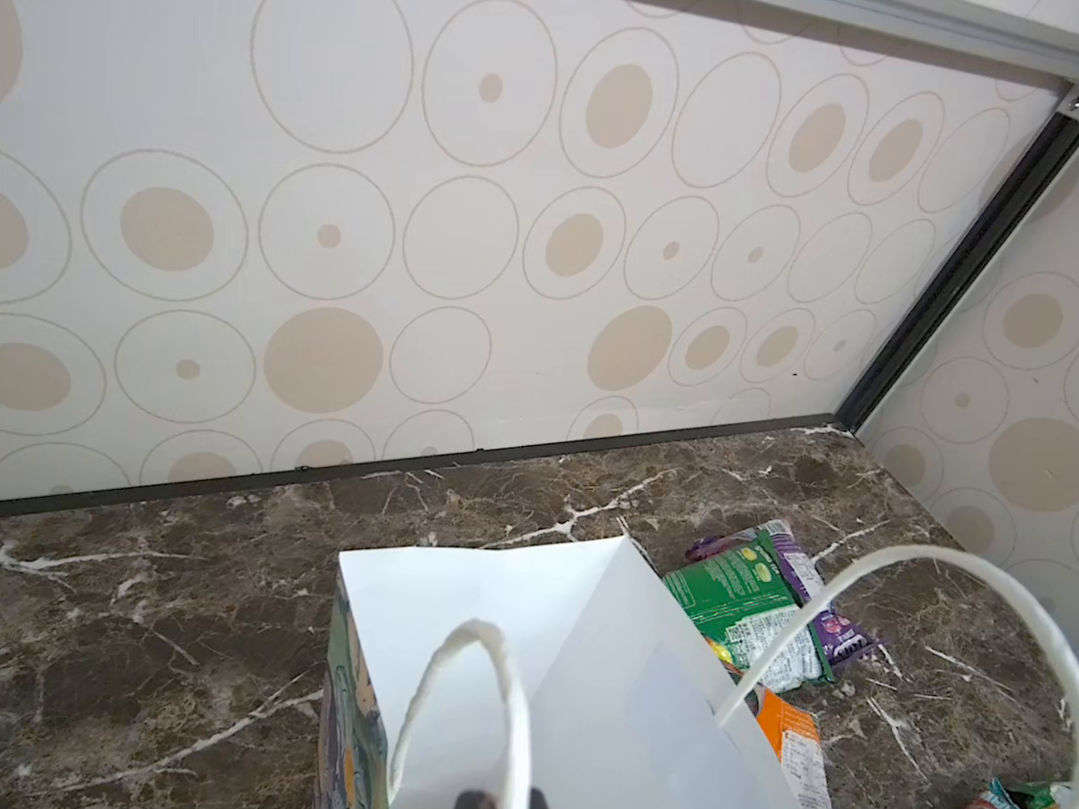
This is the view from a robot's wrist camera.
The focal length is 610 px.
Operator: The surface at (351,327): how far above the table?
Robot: 12.9 centimetres
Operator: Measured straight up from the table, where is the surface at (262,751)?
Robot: 0.0 centimetres
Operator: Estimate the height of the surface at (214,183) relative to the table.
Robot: 24.1 centimetres
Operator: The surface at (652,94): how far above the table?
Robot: 33.1 centimetres
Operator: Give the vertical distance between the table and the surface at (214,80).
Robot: 30.1 centimetres
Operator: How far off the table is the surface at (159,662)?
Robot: 0.0 centimetres
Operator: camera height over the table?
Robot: 43.8 centimetres
